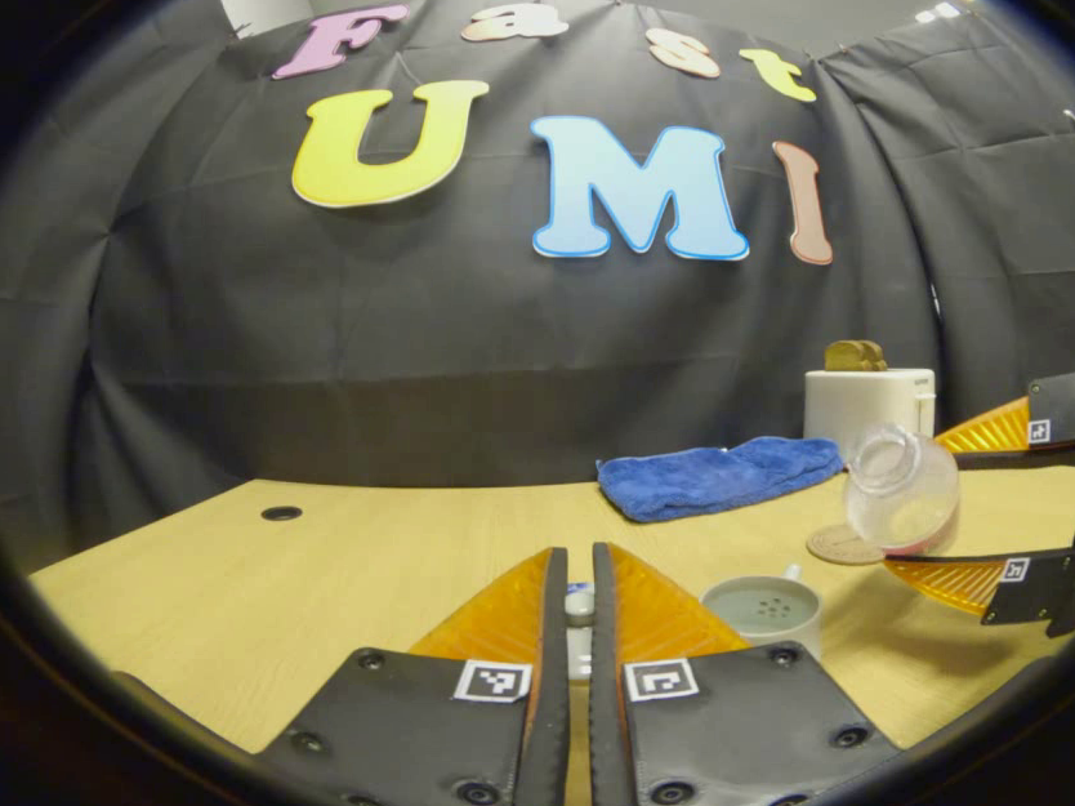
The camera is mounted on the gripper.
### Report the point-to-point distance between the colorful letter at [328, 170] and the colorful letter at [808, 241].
0.910m

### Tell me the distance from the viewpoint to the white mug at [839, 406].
0.578m

